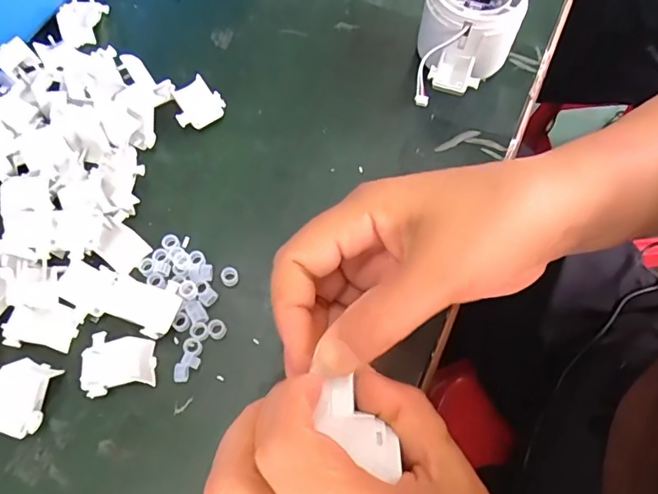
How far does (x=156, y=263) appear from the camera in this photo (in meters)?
0.267

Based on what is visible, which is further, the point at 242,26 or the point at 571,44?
the point at 571,44

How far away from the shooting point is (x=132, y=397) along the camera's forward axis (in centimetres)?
23.9

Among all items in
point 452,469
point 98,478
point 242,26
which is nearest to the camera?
point 452,469

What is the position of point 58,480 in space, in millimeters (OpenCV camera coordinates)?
(-123, 106, 227)

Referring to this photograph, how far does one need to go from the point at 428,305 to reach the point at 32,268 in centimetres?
20.5

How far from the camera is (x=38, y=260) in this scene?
262 millimetres

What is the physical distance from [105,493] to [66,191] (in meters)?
0.156

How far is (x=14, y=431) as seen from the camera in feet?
0.754

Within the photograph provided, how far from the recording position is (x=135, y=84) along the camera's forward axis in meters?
0.295

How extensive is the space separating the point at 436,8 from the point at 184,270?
20.4 centimetres

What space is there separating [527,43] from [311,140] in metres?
0.166

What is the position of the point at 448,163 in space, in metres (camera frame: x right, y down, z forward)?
(0.072, -0.050, 0.302)

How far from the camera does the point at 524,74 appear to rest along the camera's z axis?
329mm

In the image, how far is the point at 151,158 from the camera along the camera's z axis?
0.292 meters

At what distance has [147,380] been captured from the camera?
24.0 centimetres

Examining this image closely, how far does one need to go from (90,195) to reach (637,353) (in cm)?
39.0

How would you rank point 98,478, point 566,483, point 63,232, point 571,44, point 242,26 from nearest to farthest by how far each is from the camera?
point 98,478 < point 63,232 < point 242,26 < point 566,483 < point 571,44

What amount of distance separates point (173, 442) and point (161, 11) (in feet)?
0.927

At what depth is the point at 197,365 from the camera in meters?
0.246

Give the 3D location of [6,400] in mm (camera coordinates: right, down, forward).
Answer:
(-151, 72, 233)

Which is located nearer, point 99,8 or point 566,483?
point 99,8
